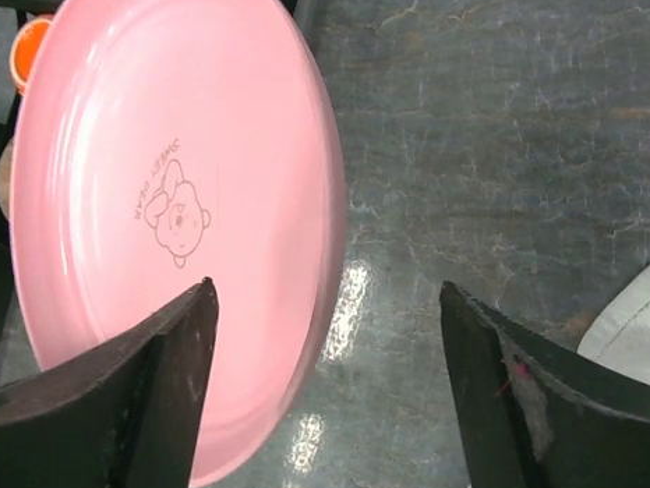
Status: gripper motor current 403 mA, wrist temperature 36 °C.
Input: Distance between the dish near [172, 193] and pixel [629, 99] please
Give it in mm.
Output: About 368 mm
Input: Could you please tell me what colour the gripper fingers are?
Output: The gripper fingers are black.
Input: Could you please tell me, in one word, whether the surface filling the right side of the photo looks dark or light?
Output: Dark
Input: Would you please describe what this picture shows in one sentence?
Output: A pink oval dish with a small bear drawing on it is seen from above over a dark, marked surface, with two black gripper fingers at the bottom of the view.
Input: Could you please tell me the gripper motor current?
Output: The gripper motor current is 403 mA.
